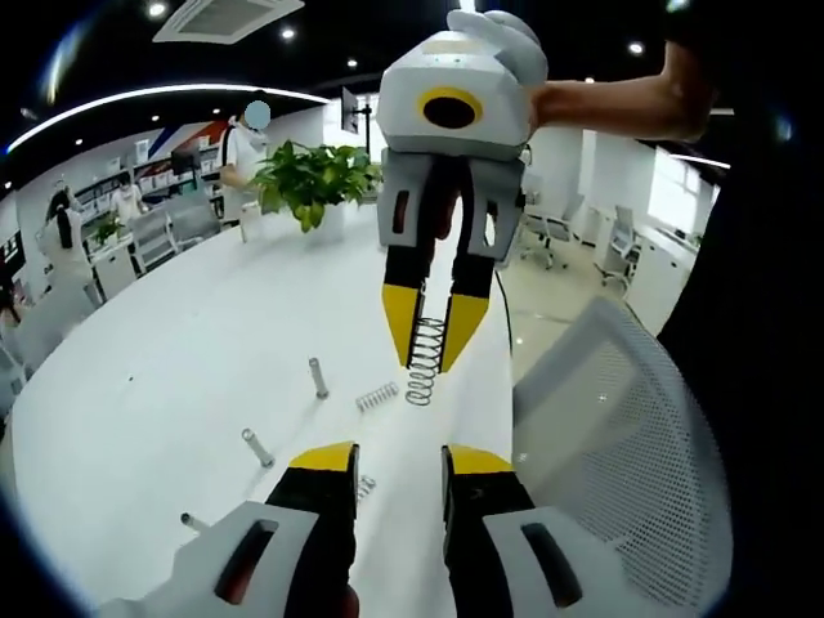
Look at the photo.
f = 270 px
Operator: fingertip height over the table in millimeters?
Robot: 142
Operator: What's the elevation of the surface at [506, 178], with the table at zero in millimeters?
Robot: 249
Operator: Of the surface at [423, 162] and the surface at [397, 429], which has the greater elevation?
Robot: surface at [423, 162]
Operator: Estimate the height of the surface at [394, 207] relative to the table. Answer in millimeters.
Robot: 226
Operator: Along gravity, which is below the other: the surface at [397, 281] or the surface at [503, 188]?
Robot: surface at [397, 281]
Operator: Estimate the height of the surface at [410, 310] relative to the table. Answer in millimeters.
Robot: 177
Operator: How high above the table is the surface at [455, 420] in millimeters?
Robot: 0
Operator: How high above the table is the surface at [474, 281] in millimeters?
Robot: 194
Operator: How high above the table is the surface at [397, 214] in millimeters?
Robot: 223
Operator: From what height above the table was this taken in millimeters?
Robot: 255
